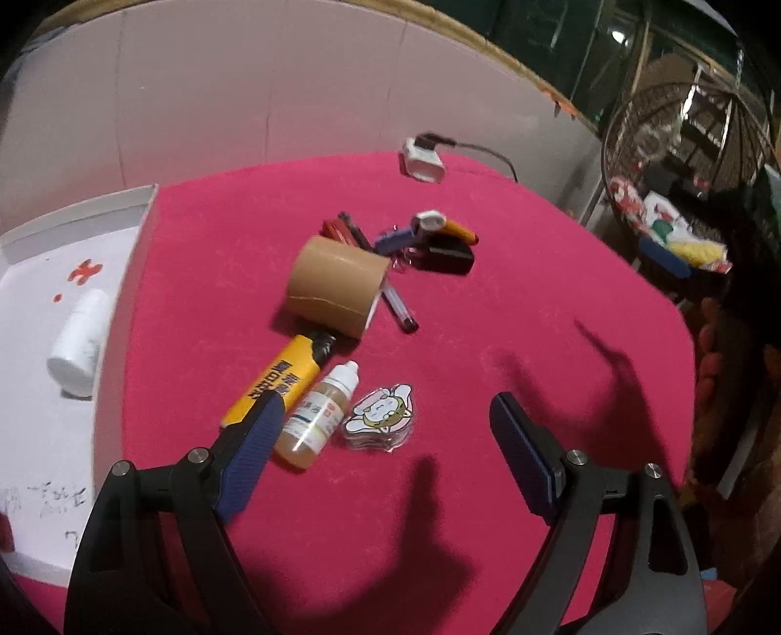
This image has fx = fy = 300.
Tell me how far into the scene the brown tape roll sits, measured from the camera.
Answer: 16.3 centimeters
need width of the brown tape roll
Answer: 5.1 centimeters
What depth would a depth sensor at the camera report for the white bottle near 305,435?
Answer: 12.3 centimeters
